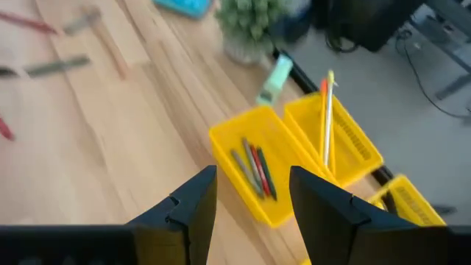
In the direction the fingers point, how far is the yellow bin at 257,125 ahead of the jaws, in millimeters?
Roughly 277 mm
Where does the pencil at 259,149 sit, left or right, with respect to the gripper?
Right
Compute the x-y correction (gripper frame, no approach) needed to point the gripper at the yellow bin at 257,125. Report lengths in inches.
Right 1 in, then down 3 in
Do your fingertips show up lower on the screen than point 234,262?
No
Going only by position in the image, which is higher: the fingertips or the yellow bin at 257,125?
The yellow bin at 257,125
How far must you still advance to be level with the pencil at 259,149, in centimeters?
Roughly 26 cm
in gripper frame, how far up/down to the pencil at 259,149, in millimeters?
Down 106 mm
